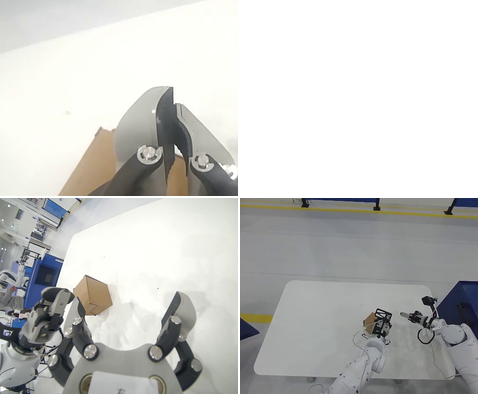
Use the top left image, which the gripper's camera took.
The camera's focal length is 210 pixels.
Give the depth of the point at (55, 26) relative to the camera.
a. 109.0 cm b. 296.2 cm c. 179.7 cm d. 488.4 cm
c. 179.7 cm
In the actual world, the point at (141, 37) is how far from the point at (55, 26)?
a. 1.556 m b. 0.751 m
a. 1.556 m
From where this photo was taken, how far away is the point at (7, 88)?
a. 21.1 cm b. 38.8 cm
b. 38.8 cm
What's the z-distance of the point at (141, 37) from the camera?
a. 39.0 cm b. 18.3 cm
a. 39.0 cm
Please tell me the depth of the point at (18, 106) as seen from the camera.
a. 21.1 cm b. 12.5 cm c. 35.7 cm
c. 35.7 cm
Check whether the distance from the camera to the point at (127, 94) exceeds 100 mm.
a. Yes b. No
a. Yes
